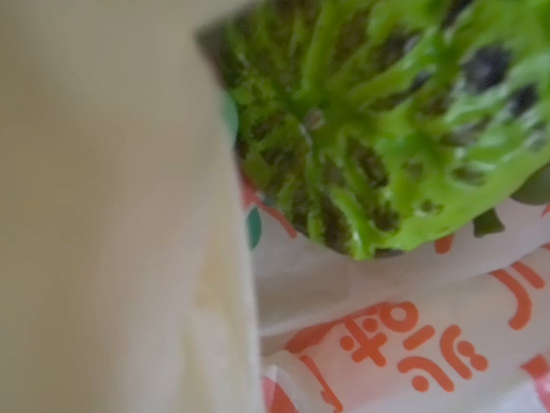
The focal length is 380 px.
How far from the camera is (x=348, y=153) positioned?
91mm

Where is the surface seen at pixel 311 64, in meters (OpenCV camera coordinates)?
(0.006, -0.027, 0.088)

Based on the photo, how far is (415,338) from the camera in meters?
0.113

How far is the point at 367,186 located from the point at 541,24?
3.5cm

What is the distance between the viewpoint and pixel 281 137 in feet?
0.332

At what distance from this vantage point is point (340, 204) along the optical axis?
0.096 meters

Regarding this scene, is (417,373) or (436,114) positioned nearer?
(436,114)

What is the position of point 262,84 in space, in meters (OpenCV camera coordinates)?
(-0.004, -0.027, 0.099)

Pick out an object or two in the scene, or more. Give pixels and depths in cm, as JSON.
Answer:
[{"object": "netted fruit", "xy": [414, 75], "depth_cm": 7.9}]

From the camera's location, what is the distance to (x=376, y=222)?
94 millimetres

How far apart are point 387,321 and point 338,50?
0.070 metres

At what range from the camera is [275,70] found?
0.095m

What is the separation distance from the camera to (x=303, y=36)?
8.7 centimetres

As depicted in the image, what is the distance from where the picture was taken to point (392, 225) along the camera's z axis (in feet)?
0.306

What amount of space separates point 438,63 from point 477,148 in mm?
16
